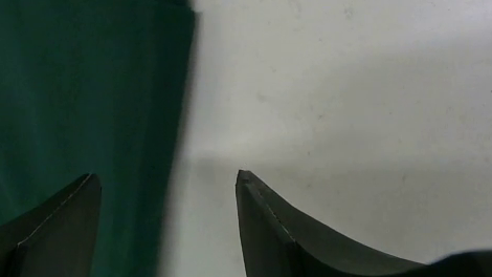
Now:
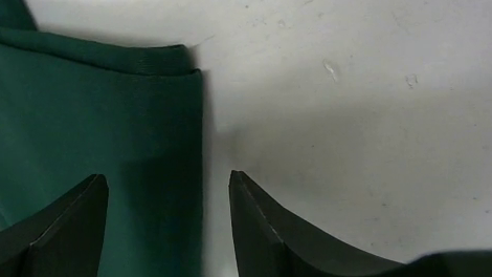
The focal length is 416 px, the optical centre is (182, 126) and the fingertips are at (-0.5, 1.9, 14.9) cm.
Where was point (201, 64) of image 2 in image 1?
[196, 7]
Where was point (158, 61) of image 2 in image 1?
out of view
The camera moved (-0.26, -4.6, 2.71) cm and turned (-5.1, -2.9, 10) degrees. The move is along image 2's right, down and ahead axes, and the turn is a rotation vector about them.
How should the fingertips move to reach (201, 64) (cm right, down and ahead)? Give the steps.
Same point in image 1: (196, 7)
Lens distortion: small
With the camera's turn undone = (196, 7) rotated by (5.1, 2.9, -10) degrees = (193, -37)
Shift in y = -37 − 64 = -101 px
Pixels from centre = -37 − 126 = -163 px
Depth = (focal length × move down − pixels from centre × move ahead) / shift = (416 × (-4.6) − (-163) × 2.71) / (-101) = (-1913.6 − (-441.73)) / (-101) = -1471.87 / (-101) = 14.6 cm
Right of the camera = (x − centre x) × depth / focal length = (201 − 182) × 14.6 / 416 = 0.7 cm
Down from the camera = (y − centre y) × depth / focal length = (64 − 126) × 14.6 / 416 = -2.2 cm
Offset = (right, down, depth) − fingertips = (0.7, -2.2, 14.6) − (-0.5, 1.9, 14.9) = (1.2, -4.1, -0.3) cm
Between the fingers? no
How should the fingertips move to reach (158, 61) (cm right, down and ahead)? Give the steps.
Same point in image 1: out of view, so can't triangulate
Depth ≈ 14.9 cm
Right of the camera = (x − centre x) × depth / focal length = (158 − 182) × 14.9 / 416 = -0.9 cm
Down from the camera = (y − centre y) × depth / focal length = (61 − 126) × 14.9 / 416 = -2.3 cm
Offset = (right, down, depth) − fingertips = (-0.9, -2.3, 14.9) − (-0.5, 1.9, 14.9) = (-0.4, -4.2, 0.0) cm
Between the fingers? no
